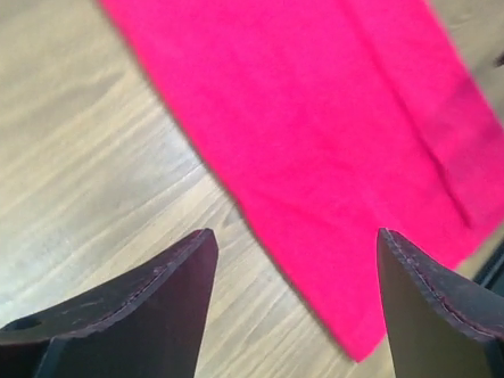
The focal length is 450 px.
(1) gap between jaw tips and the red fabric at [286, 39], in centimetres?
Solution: ~26.3 centimetres
